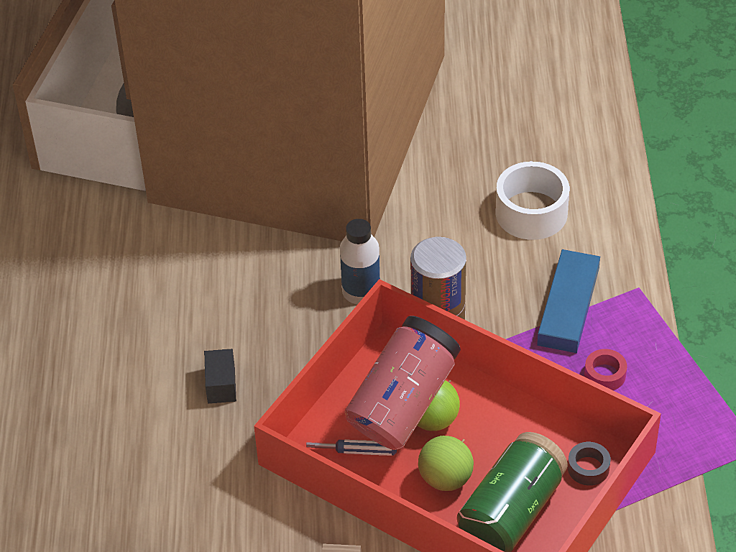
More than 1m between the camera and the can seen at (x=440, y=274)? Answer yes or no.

yes

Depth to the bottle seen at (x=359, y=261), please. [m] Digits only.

2.33

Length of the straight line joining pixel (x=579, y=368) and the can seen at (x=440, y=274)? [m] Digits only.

0.21

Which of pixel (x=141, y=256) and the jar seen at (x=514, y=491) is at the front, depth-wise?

jar seen at (x=514, y=491)

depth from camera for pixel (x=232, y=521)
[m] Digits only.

2.19

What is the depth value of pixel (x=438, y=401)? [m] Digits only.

2.21

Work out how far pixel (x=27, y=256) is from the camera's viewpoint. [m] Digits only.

2.46

